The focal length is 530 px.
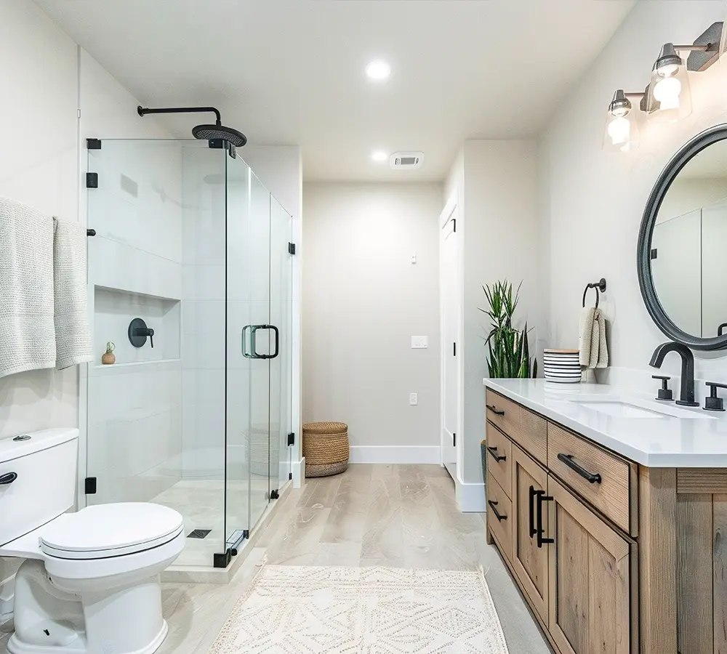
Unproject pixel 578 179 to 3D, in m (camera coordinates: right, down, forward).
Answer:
(1.12, -0.77, 2.79)

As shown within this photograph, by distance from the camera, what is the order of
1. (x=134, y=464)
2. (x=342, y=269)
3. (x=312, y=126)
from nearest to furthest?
(x=134, y=464) < (x=312, y=126) < (x=342, y=269)

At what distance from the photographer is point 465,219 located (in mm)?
3463

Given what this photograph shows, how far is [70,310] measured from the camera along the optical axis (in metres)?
2.21

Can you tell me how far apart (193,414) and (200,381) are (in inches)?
6.6

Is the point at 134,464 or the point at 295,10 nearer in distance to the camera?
the point at 295,10

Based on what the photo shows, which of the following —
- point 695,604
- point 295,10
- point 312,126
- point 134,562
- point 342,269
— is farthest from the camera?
point 342,269

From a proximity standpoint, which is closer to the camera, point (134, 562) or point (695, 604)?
point (695, 604)

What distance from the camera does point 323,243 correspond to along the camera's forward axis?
4625mm

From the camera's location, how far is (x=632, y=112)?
214 centimetres

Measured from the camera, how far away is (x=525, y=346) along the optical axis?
319 cm

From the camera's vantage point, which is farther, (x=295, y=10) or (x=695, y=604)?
(x=295, y=10)

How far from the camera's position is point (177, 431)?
2557mm

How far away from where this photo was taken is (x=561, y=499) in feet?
5.31

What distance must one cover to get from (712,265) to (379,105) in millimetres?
1996

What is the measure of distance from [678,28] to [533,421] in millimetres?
1465

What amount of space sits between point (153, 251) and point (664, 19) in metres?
2.34

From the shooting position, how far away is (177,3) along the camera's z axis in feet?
7.09

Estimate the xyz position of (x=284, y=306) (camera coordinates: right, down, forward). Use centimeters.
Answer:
(-54, -14, 366)

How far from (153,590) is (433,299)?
3.29 meters

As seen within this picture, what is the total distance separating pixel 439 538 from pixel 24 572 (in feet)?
6.23

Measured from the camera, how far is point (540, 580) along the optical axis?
6.01ft

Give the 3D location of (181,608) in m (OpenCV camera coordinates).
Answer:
(-0.72, 1.11, 2.10)
